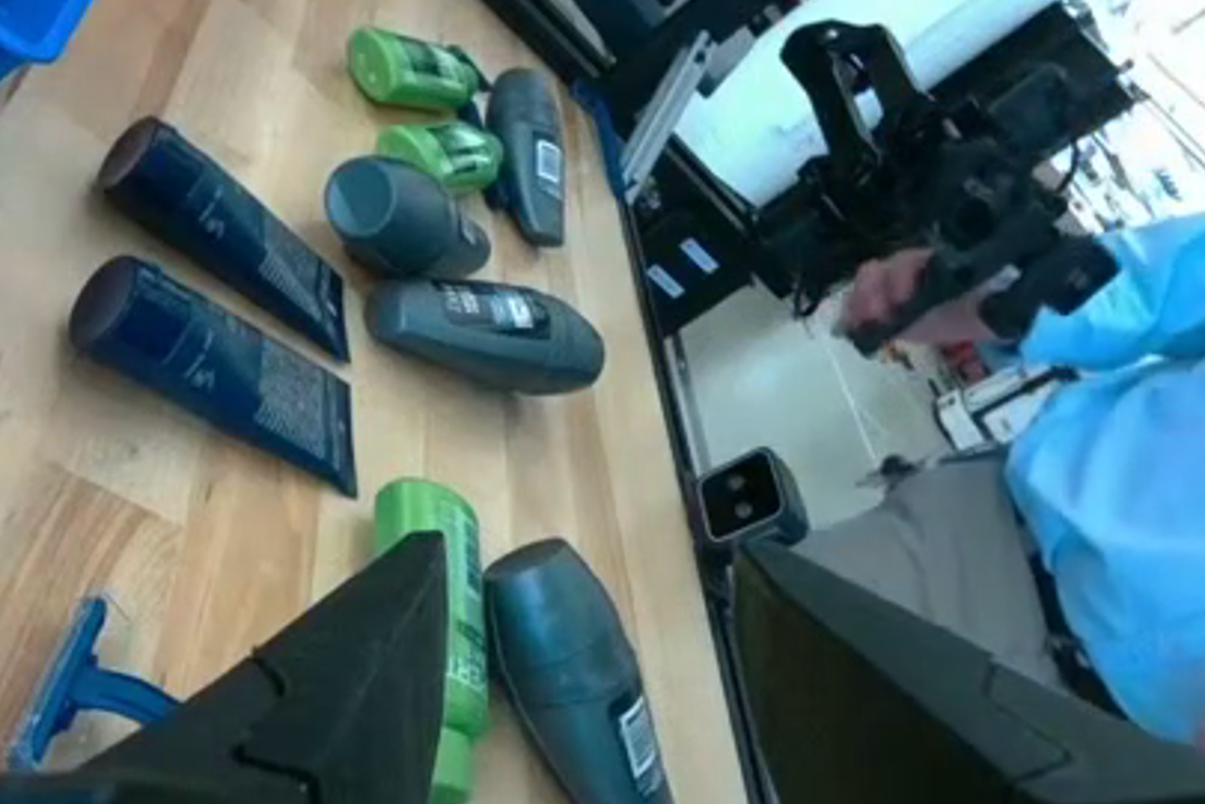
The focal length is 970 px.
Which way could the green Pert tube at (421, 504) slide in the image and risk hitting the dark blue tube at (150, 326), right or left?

left

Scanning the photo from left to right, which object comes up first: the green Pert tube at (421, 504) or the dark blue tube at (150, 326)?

the dark blue tube

